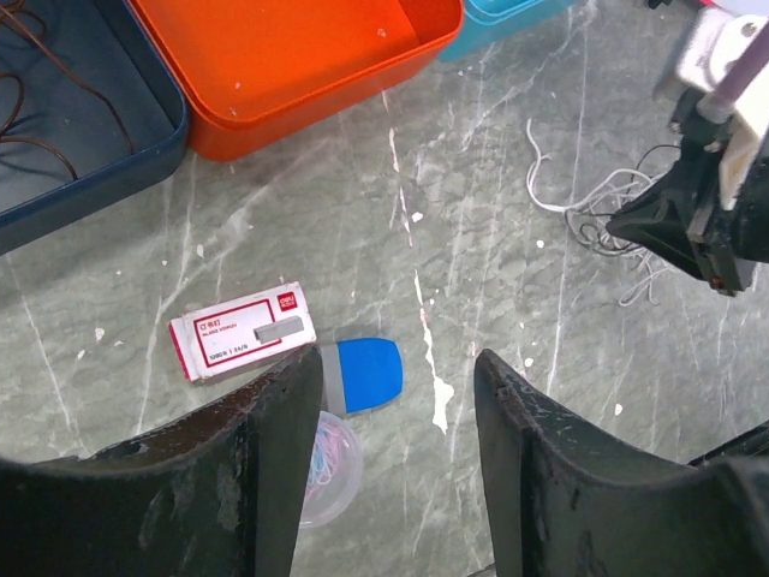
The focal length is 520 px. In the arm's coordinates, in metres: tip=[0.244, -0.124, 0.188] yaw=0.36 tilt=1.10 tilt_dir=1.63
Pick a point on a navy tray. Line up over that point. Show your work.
Navy tray: at (95, 36)
Going straight down, the gripper lands at: (258, 354)
Gap right in the image ≈ -0.095 m
Gap up in the image ≈ 0.167 m
Image right, in the arm's axes = (cos(yaw), sin(yaw)) = (cos(0.36), sin(0.36)) = (0.936, 0.352)
Image up, in the arm's axes = (-sin(yaw), cos(yaw)) = (-0.352, 0.936)
Move = gap right × image right + gap up × image up = -0.095 × (0.936, 0.352) + 0.167 × (-0.352, 0.936) = (-0.148, 0.123) m
New position = tip + move = (0.244, -0.124) + (-0.148, 0.123) = (0.096, -0.001) m
Distance to move = √((-0.148)² + 0.123²) = 0.192 m
Lined up before the move (within 0.02 m)? 0.192 ≥ 0.02, so no
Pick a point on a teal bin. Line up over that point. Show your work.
Teal bin: at (488, 23)
Going straight down, the gripper lands at: (258, 354)
Gap right in the image ≈ 0.126 m
Gap up in the image ≈ 0.220 m
Image right, in the arm's axes = (cos(yaw), sin(yaw)) = (cos(0.36), sin(0.36)) = (0.936, 0.352)
Image up, in the arm's axes = (-sin(yaw), cos(yaw)) = (-0.352, 0.936)
Move = gap right × image right + gap up × image up = 0.126 × (0.936, 0.352) + 0.220 × (-0.352, 0.936) = (0.040, 0.250) m
New position = tip + move = (0.244, -0.124) + (0.040, 0.250) = (0.284, 0.126) m
Distance to move = √(0.040² + 0.250²) = 0.253 m
Lined up before the move (within 0.02 m)? 0.253 ≥ 0.02, so no
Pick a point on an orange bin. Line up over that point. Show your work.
Orange bin: at (275, 60)
Going straight down, the gripper lands at: (258, 354)
Gap right in the image ≈ 0.000 m
Gap up in the image ≈ 0.183 m
Image right, in the arm's axes = (cos(yaw), sin(yaw)) = (cos(0.36), sin(0.36)) = (0.936, 0.352)
Image up, in the arm's axes = (-sin(yaw), cos(yaw)) = (-0.352, 0.936)
Move = gap right × image right + gap up × image up = 0.000 × (0.936, 0.352) + 0.183 × (-0.352, 0.936) = (-0.064, 0.171) m
New position = tip + move = (0.244, -0.124) + (-0.064, 0.171) = (0.180, 0.047) m
Distance to move = √((-0.064)² + 0.171²) = 0.183 m
Lined up before the move (within 0.02 m)? 0.183 ≥ 0.02, so no
